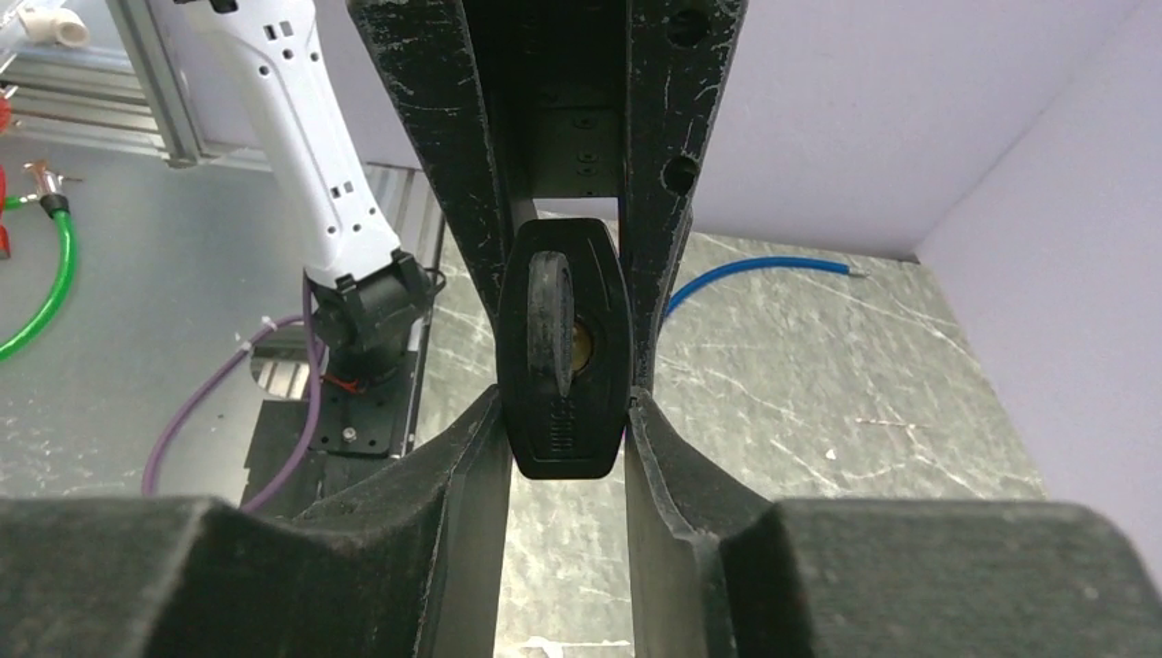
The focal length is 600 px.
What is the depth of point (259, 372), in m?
0.545
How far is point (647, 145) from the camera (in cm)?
12.7
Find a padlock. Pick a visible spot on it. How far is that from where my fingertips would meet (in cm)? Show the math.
Where the fingertips would meet: at (568, 401), depth ≈ 14.9 cm
Padlock: at (561, 425), depth ≈ 12.8 cm
Forward = object depth - fingertip depth = 12.8 - 14.9 = -2.1 cm
Right of the fingertips ≈ -0.1 cm
Down from the fingertips ≈ 0.3 cm
Straight-line distance = √(forward² + right² + down²) = √((-2.1)² + (-0.1)² + 0.3²) = 2.1 cm
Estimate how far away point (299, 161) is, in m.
0.399
